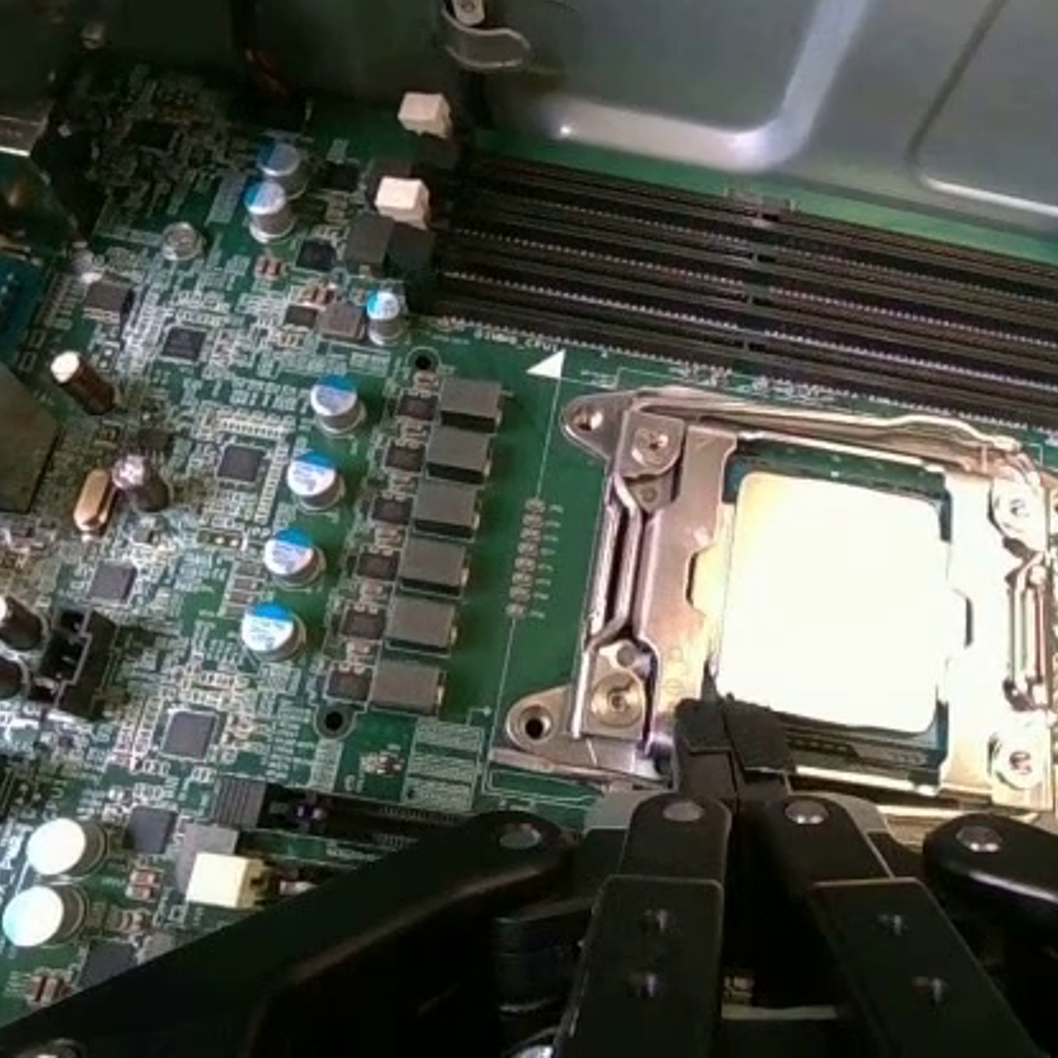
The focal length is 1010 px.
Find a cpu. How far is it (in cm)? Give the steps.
Position in the image: (834, 595)
Opposite edges: (719, 584), (966, 623)
Size in the image = √((966 - 719)² + (623 - 584)²) = 250 px
Real size ≈ 4.5 cm
Distance from the camera = focal length · real size / size in the image = 1010 · 4.5 / 250 = 18.2 cm
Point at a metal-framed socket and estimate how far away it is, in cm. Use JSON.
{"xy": [615, 602], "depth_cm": 17.1}
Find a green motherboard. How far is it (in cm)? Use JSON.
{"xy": [212, 470], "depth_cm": 17.4}
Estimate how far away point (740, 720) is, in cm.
14.5
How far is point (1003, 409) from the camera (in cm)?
19.6
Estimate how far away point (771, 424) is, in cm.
19.0
